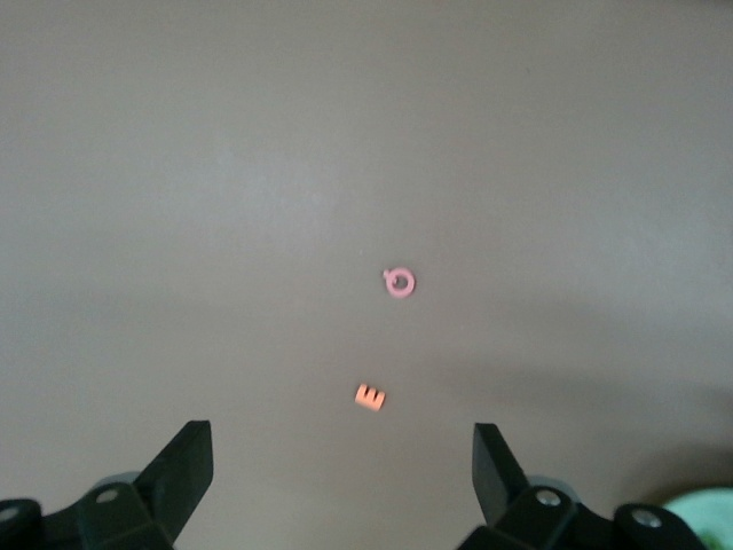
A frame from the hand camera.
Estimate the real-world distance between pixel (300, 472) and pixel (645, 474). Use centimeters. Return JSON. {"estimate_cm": 41.0}
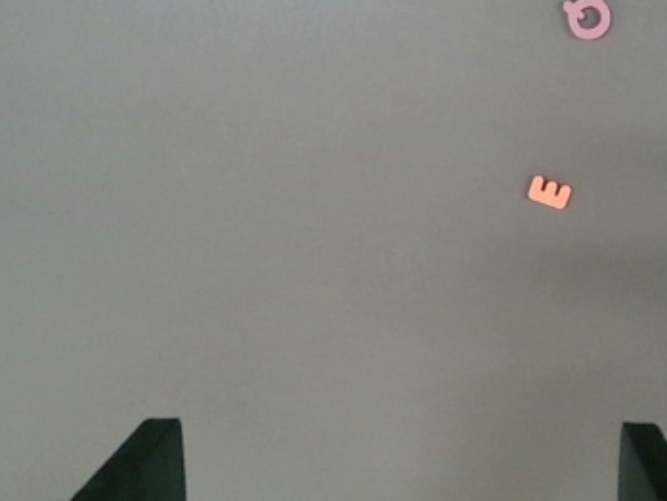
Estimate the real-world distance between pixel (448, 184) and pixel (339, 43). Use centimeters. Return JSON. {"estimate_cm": 14.7}
